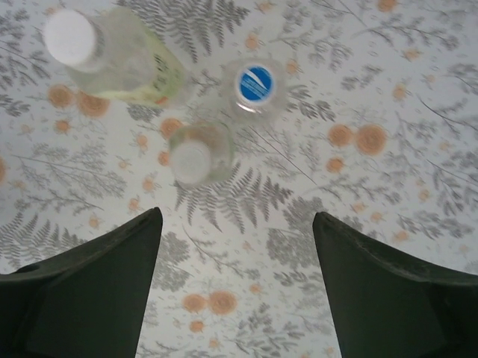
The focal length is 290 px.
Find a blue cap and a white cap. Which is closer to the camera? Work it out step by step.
Blue cap: at (255, 83), depth: about 21.2 cm
White cap: at (69, 36), depth: about 15.7 cm
Comparison: 15.7 < 21.2
Closer to the camera: white cap
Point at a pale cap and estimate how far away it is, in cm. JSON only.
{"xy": [192, 159], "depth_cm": 22.7}
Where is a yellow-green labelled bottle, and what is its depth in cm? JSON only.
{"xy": [131, 71], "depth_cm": 19.2}
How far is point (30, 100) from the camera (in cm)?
37.2
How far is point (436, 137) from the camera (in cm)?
37.7
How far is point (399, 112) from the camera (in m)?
0.372
